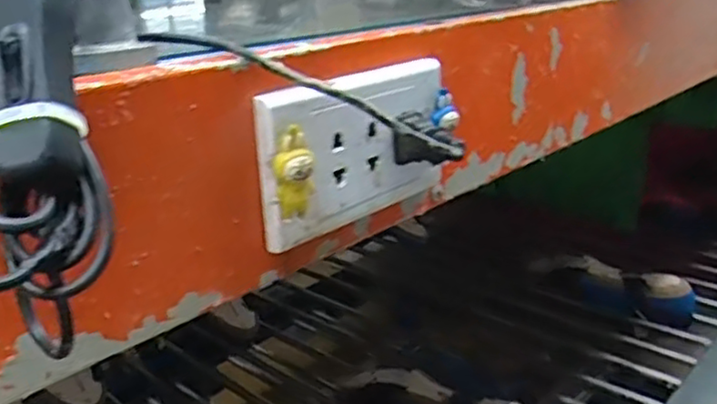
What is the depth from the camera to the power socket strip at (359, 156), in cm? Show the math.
Edge pixels: (255, 129), (442, 88)
True span parallel to the image plane ≈ 9.1 cm
Apparent span = √((442 - 255)² + (129 - 88)²) = 191 px
Focal length ≈ 680 px
Distance from the camera = focal length × true span / apparent span = 680 × 9.1 / 191 = 32.4 cm
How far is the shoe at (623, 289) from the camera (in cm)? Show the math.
Edge pixels: (531, 268), (696, 304)
True span parallel to the image plane ≈ 27.4 cm
Apparent span = √((696 - 531)² + (304 - 268)²) = 169 px
Distance from the camera = focal length × true span / apparent span = 680 × 27.4 / 169 = 110.2 cm
